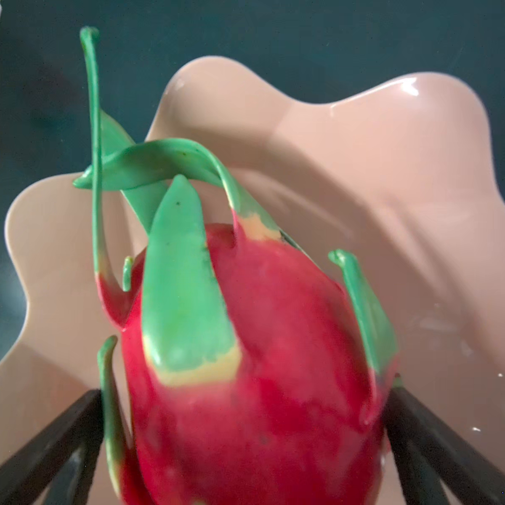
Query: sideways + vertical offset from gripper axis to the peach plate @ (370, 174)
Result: 0.061 m to the right, then 0.057 m up
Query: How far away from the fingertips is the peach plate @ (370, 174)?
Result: 0.114 m
